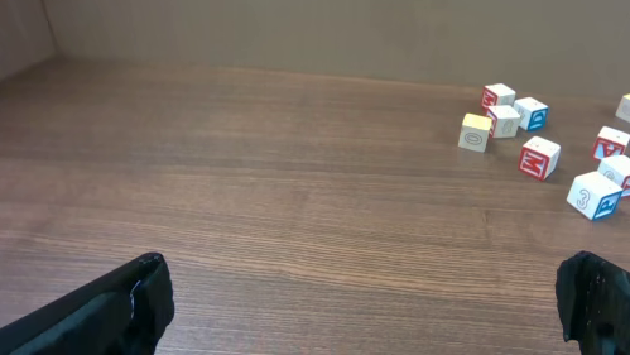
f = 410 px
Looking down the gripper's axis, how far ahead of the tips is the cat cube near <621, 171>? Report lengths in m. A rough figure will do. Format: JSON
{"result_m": 0.26}
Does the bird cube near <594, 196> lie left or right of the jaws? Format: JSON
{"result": "right"}
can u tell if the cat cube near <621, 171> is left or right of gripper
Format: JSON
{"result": "right"}
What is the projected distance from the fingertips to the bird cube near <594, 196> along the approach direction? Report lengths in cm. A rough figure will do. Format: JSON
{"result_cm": 23}
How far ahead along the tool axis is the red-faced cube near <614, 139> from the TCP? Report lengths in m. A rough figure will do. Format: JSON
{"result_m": 0.33}
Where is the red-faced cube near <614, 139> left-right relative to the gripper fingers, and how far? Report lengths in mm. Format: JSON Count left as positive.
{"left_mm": -266}
